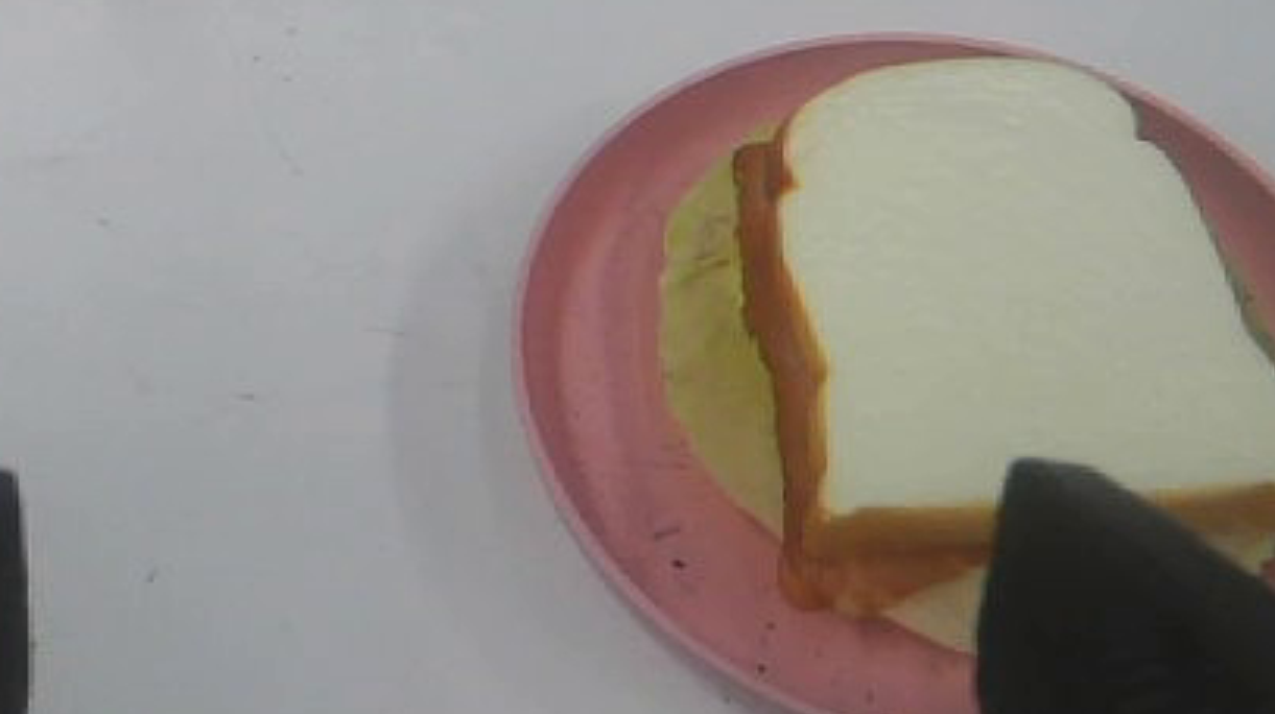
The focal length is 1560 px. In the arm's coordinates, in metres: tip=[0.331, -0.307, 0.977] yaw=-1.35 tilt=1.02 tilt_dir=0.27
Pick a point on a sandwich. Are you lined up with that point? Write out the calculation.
Sandwich: at (1029, 302)
Going straight down, the gripper lands: below the picture
Gap right in the picture ≈ 0.112 m
Gap up in the picture ≈ 0.148 m
Picture right, in the arm's axes = (cos(yaw), sin(yaw)) = (cos(-1.35), sin(-1.35)) = (0.219, -0.976)
Picture up, in the arm's axes = (-sin(yaw), cos(yaw)) = (0.976, 0.219)
Move = gap right × picture right + gap up × picture up = 0.112 × (0.219, -0.976) + 0.148 × (0.976, 0.219) = (0.169, -0.077) m
Goal = tip + move = (0.331, -0.307) + (0.169, -0.077) = (0.500, -0.384) m
Distance to move = √(0.169² + (-0.077)²) = 0.186 m
Lined up (within 0.02 m)? 0.186 ≥ 0.02, so no
